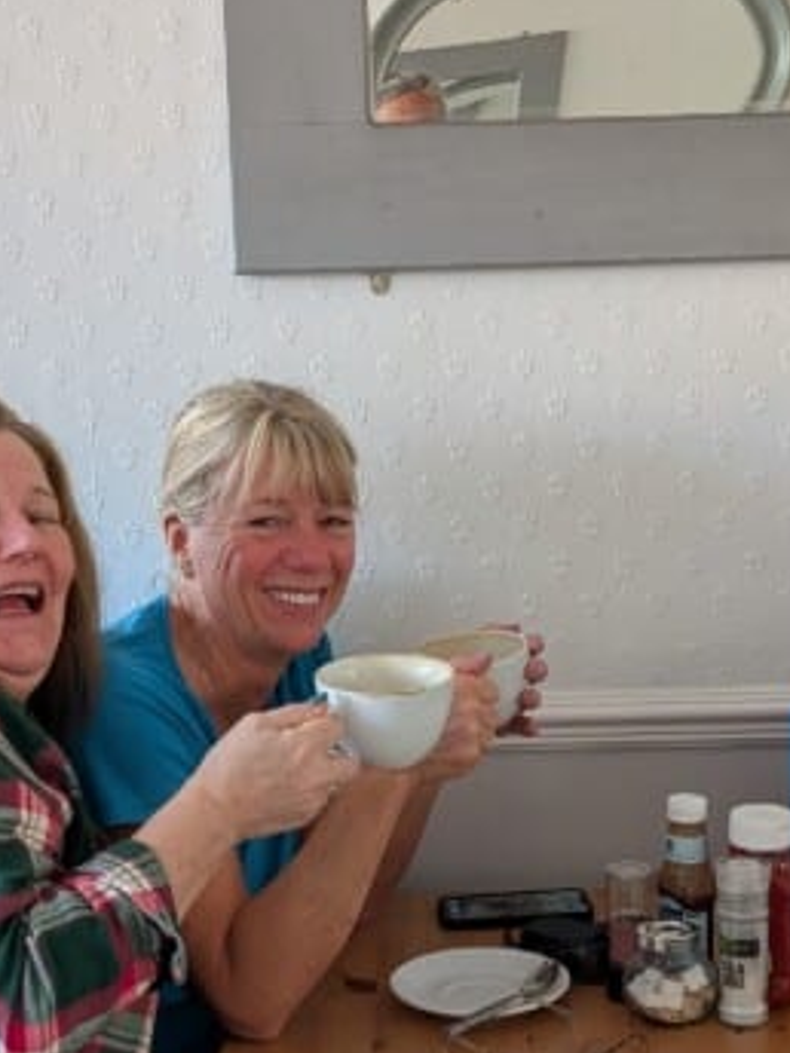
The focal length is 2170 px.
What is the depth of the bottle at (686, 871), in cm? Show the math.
Edges: (708, 800), (708, 950)
Real size parallel to the image plane ~ 13.5 cm
Size in pixels = 950 - 800 = 150 px
Distance from the camera = focal length * real size / size in pixels = 2170 * 13.5 / 150 = 195.3 cm
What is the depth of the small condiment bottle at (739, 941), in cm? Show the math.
Edges: (742, 854), (742, 1029)
Real size parallel to the image plane ~ 15.0 cm
Size in pixels = 1029 - 854 = 175 px
Distance from the camera = focal length * real size / size in pixels = 2170 * 15.0 / 175 = 186.0 cm
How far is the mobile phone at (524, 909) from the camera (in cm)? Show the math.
Edges: (435, 915), (592, 905)
Real size parallel to the image plane ~ 15.6 cm
Size in pixels = sqrt((592 - 435)**2 + (915 - 905)**2) = 157 px
Distance from the camera = focal length * real size / size in pixels = 2170 * 15.6 / 157 = 215.6 cm
